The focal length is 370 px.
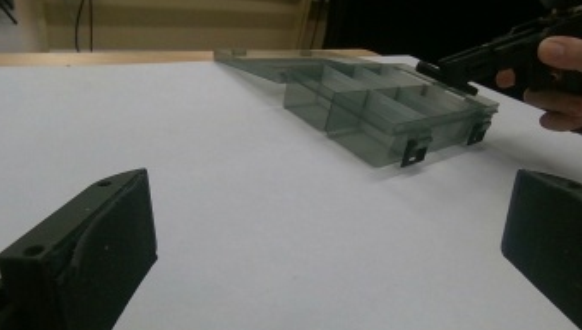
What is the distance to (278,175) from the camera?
0.878 feet

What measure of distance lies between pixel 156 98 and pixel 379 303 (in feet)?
0.85

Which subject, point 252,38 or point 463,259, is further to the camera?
point 252,38

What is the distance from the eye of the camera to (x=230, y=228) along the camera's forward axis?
0.21 meters

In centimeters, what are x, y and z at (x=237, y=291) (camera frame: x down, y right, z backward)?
(5.9, -2.5, -17.1)

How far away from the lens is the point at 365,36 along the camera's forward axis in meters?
1.49

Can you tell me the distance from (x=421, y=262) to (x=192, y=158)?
16.6cm

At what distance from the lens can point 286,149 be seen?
0.30m

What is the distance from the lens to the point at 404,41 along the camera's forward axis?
1.33 m

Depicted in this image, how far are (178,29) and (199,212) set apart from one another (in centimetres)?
159.3

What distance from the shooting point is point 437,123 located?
0.32 metres

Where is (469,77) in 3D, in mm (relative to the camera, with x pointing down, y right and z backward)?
(-80, 165, -345)

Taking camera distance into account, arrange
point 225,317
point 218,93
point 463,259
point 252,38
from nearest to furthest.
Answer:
point 225,317, point 463,259, point 218,93, point 252,38

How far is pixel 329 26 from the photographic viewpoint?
1673mm

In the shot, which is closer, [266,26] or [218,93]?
[218,93]

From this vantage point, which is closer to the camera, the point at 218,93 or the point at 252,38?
the point at 218,93

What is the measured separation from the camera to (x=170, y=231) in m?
0.20

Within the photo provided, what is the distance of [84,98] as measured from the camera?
307 millimetres

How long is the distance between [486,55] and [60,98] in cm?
36.8

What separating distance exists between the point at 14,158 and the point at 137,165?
0.230 feet

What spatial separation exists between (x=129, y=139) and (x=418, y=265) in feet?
0.70

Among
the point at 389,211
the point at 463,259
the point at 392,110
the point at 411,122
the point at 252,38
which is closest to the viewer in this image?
the point at 463,259

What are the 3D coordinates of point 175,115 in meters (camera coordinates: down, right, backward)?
(-0.042, -0.098, -0.316)
